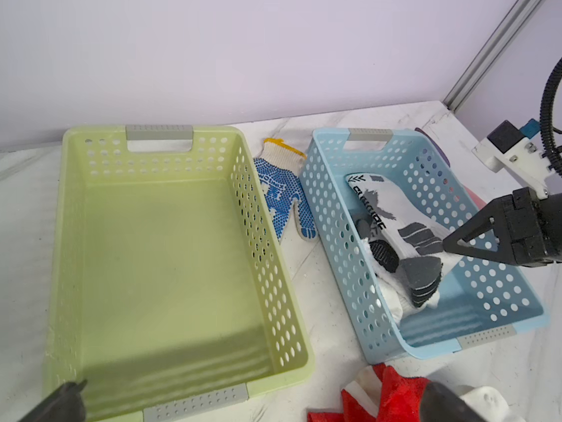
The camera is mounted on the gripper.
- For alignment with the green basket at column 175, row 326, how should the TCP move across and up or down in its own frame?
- The sideways and vertical offset from the gripper's axis to the green basket at column 175, row 326 is 8.6 cm left and 17.7 cm down.
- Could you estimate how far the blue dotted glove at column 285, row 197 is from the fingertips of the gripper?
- The gap between the jaw tips and the blue dotted glove at column 285, row 197 is about 41.0 cm.
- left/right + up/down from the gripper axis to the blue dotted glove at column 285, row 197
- To center the blue dotted glove at column 285, row 197 on the tool axis, the gripper moves 4.3 cm right and 12.0 cm down.
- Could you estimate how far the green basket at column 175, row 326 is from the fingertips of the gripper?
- The gap between the jaw tips and the green basket at column 175, row 326 is about 28.5 cm.
